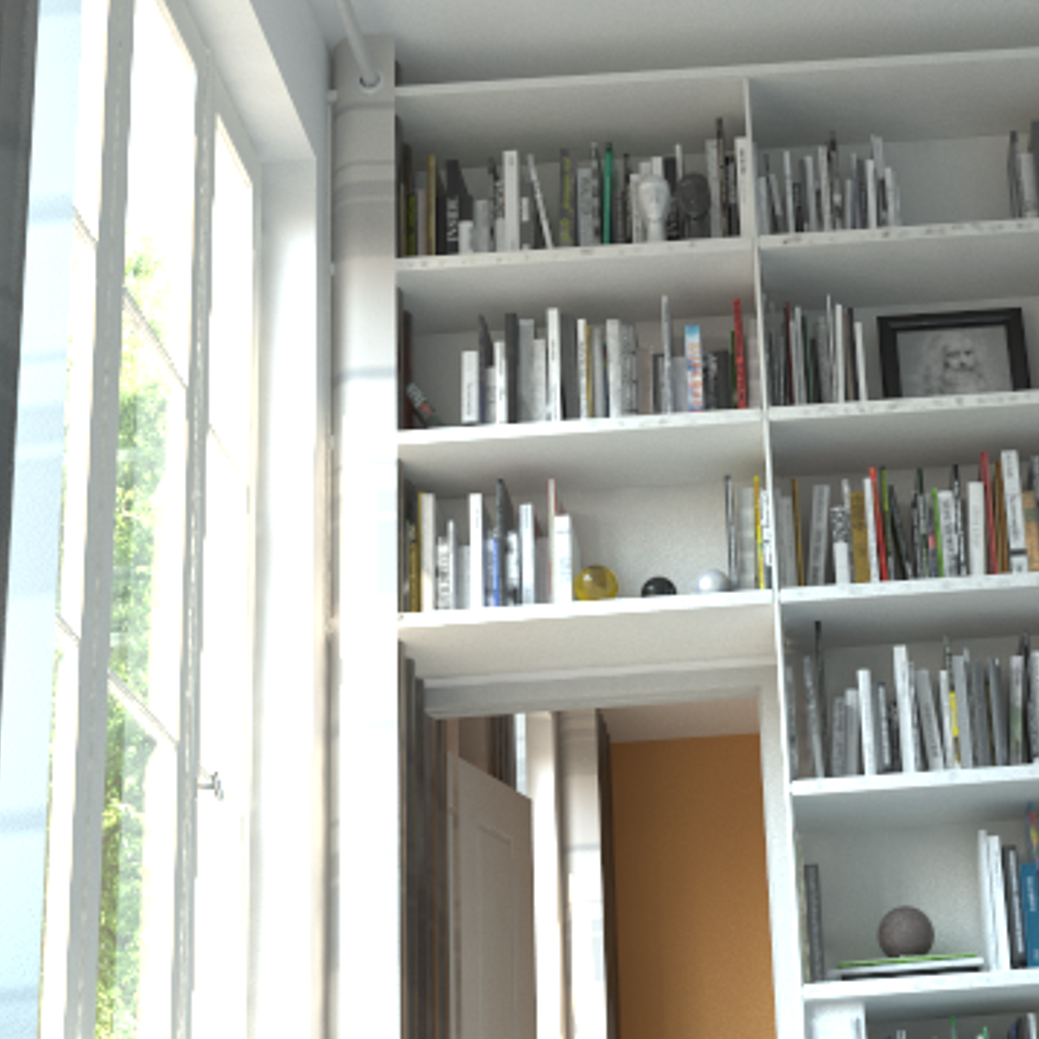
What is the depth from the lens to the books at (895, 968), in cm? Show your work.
Edges: (829, 972), (983, 961)
Real span parallel to the image plane: about 28.4 cm
Span in the image = sqrt((983 - 829)^2 + (972 - 961)^2) = 154 px
Focal length: about 2570 px
Depth = focal length * real span / span in the image = 2570 * 28.4 / 154 = 473.9 cm
